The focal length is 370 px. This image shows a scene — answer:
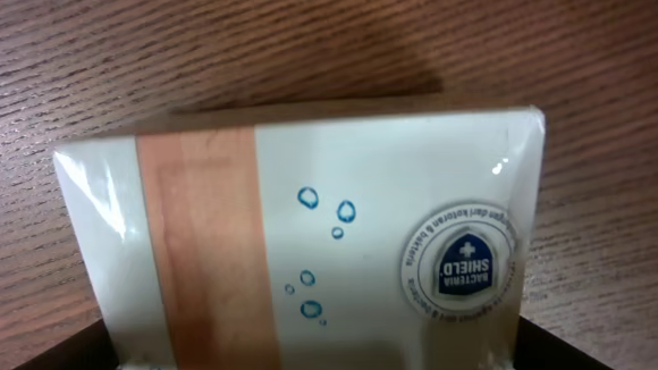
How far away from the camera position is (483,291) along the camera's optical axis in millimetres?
63

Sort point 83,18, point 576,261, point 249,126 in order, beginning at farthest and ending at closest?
1. point 576,261
2. point 83,18
3. point 249,126

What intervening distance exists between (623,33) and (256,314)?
0.11 m

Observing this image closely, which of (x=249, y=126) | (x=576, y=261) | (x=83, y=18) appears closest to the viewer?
(x=249, y=126)

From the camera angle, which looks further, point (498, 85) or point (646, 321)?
point (646, 321)

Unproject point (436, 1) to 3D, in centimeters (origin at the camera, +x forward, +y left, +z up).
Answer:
(9.0, -2.6, 4.5)

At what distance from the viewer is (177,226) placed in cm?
6.0

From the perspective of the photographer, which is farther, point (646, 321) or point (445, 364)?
point (646, 321)

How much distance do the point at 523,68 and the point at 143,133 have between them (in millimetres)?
91

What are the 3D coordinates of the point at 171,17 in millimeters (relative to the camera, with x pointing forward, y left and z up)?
(88, 38, 41)

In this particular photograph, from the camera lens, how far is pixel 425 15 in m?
0.09

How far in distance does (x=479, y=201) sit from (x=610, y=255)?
83mm

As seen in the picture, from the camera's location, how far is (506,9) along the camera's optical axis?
0.299 ft

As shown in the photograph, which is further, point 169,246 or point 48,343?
point 48,343

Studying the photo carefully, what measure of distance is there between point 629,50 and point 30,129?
158 mm

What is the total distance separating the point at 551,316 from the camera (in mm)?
116

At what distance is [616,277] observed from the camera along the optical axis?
0.371 ft

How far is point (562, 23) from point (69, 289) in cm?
15.4

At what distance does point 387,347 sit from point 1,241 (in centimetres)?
11.0

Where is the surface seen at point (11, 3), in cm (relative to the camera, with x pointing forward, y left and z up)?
(8.6, 7.6, 4.4)

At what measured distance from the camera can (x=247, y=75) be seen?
93 millimetres

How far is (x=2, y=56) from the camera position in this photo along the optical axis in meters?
0.09

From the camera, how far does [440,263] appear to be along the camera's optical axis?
0.200 ft
